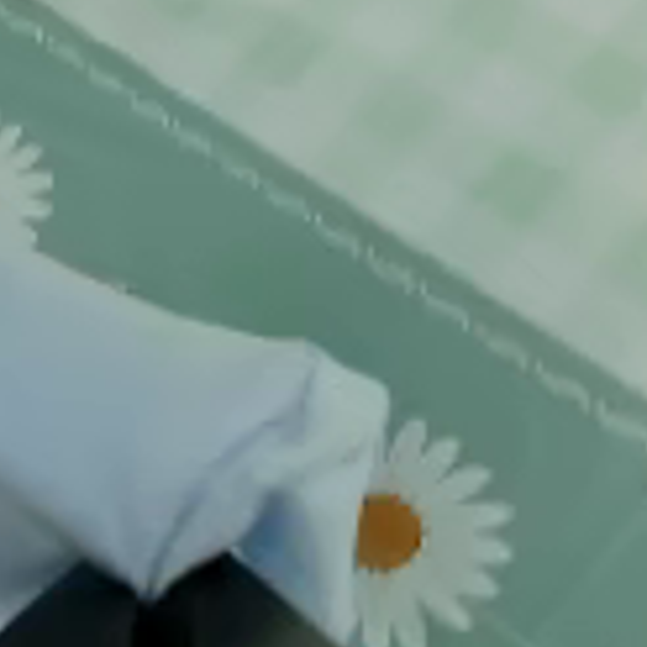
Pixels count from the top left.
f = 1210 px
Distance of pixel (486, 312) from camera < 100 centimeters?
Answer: Yes
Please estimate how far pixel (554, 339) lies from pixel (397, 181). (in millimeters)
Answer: Around 117 millimeters.
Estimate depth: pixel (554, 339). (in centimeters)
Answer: Pixel (554, 339) sits about 62.0 centimeters away.
